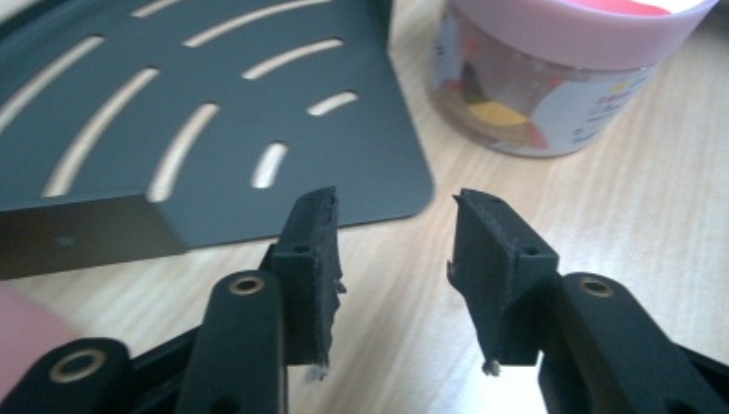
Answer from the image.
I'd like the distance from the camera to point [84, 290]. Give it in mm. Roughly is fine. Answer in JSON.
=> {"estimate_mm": 136}
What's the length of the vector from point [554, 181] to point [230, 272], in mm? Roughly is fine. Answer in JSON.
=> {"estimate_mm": 141}
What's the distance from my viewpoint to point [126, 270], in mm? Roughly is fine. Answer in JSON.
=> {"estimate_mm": 141}
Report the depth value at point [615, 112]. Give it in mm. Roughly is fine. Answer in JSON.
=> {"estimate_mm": 162}
